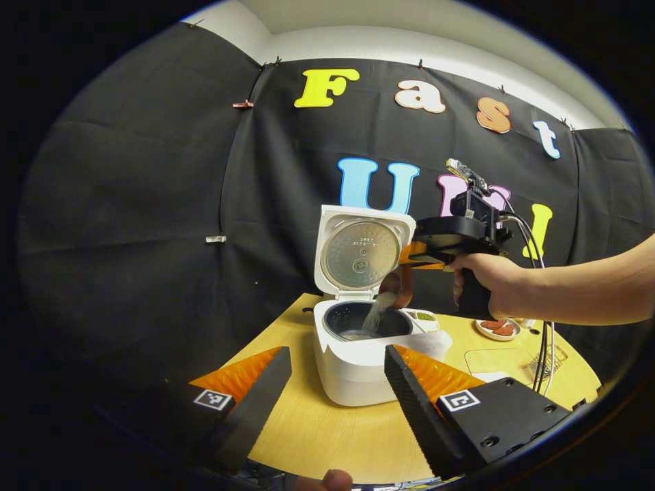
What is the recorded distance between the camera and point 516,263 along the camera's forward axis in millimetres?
741

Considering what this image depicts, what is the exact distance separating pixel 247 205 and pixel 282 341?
26.37 inches

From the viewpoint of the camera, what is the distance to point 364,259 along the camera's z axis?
54.1cm

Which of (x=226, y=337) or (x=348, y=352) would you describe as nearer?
(x=348, y=352)

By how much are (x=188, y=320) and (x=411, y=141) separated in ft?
4.22

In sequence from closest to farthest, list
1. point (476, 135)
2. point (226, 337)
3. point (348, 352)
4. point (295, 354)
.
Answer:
point (348, 352)
point (295, 354)
point (476, 135)
point (226, 337)

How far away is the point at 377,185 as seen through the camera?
84.8 cm

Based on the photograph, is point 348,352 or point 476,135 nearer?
point 348,352

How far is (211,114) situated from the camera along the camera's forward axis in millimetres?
677

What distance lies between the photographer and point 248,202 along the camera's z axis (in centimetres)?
91.6

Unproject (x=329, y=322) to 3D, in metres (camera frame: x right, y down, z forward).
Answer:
(0.005, 0.205, 0.480)

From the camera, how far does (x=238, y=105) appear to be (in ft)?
2.55

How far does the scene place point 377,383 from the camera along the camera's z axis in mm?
286

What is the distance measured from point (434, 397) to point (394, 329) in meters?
0.46

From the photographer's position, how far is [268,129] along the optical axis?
84.9cm

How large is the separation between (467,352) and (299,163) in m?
1.02

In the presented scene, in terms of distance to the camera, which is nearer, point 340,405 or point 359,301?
point 340,405

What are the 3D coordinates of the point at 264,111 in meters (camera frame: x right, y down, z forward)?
(-0.310, -0.736, 0.836)

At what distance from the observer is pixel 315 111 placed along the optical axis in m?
0.82

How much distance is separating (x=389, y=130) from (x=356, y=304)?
810mm

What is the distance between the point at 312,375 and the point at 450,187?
0.90 m

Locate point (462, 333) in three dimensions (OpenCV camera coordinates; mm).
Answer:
(476, 355, 607)

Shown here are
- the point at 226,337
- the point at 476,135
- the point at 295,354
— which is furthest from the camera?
the point at 226,337
